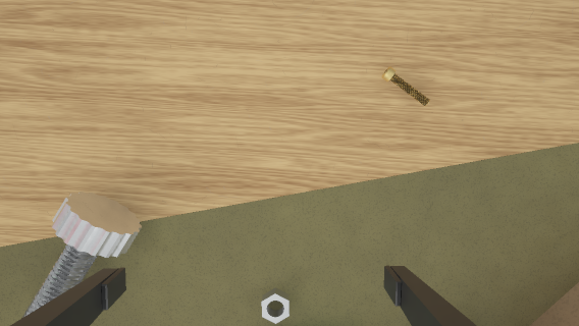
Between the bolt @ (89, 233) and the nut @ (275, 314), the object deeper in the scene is the nut.
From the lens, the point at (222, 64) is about 25.4 centimeters away.
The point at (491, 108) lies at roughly 25.7 centimeters from the camera.
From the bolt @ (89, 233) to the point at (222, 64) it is 13.5 centimeters.
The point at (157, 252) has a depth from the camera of 26.5 centimeters.
